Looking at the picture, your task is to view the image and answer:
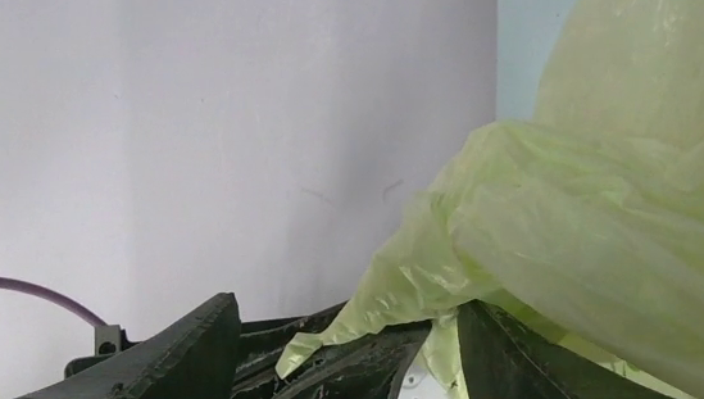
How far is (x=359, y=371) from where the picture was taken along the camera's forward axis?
159 mm

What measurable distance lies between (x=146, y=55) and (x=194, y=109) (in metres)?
0.08

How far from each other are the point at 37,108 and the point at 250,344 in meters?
0.60

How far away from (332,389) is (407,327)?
4.1 centimetres

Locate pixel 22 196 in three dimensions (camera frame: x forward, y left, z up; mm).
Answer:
(631, 378, 2)

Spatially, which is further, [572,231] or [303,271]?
[303,271]

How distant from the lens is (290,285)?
2.277 ft

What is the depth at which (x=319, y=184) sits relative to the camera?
70.1cm

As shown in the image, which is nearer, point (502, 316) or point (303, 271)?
point (502, 316)

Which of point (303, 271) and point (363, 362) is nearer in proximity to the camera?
point (363, 362)

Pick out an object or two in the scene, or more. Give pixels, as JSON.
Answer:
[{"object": "bag", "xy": [689, 178]}]

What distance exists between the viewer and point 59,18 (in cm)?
64.0

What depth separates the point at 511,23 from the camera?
657mm

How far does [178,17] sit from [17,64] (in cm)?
18.7

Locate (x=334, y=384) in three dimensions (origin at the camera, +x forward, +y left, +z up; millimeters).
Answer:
(163, 5, -56)

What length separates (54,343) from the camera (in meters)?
0.64

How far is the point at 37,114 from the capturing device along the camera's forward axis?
63.5 cm

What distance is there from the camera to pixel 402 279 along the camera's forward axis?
0.14 meters
